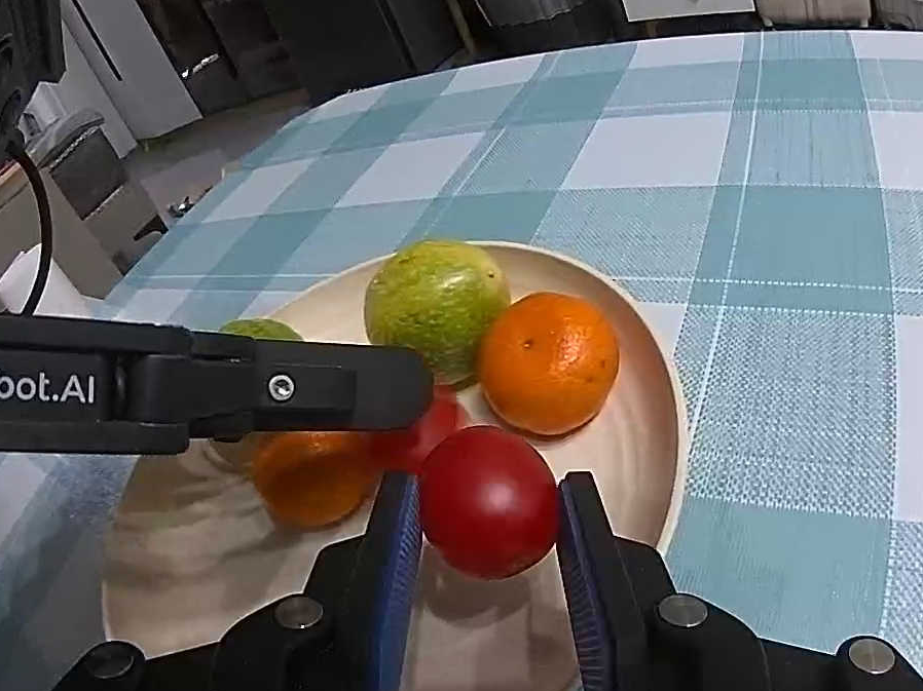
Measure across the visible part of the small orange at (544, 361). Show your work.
Physical span ≈ 3.9 cm
Opposite edges: (487, 333), (609, 393)
Span in pixels = √((609 - 487)² + (393 - 333)²) = 136 px
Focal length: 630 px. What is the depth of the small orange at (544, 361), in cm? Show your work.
Depth = focal length · physical span / span in pixels = 630 · 3.9 / 136 = 18.1 cm
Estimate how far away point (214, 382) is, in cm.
10.2
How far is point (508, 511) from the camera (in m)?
0.116
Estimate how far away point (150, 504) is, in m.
0.206
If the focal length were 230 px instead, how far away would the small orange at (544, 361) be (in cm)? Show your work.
Depth = focal length · physical span / span in pixels = 230 · 3.9 / 136 = 6.6 cm
